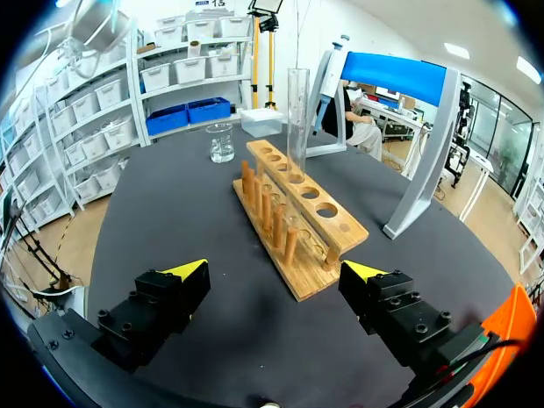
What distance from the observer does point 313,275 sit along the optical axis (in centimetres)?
19.6

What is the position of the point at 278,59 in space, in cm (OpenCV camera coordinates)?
(7.7, -190.9, 190.0)

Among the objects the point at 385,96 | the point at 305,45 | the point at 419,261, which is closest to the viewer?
the point at 419,261

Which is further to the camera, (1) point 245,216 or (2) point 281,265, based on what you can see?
(1) point 245,216

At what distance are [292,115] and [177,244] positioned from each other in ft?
0.758

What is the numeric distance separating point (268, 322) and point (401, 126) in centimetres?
382.4

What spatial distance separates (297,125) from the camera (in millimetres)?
164

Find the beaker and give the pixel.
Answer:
(221,142)

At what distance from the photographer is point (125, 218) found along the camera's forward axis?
11.12 inches

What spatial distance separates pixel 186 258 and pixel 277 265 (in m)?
0.125

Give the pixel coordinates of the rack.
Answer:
(298, 217)

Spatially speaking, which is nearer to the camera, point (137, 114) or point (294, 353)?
point (294, 353)

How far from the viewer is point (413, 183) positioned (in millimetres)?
203

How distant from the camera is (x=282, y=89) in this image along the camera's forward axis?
2.217 m

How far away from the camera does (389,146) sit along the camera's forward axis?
258.0 cm

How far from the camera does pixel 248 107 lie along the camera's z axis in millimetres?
2078

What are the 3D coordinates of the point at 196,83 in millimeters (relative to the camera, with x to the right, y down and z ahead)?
(-699, -1084, 1321)

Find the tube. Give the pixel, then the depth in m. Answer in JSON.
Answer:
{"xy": [297, 103], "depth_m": 0.148}

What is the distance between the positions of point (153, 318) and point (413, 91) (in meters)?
0.342

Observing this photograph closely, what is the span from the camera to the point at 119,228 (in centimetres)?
26.1
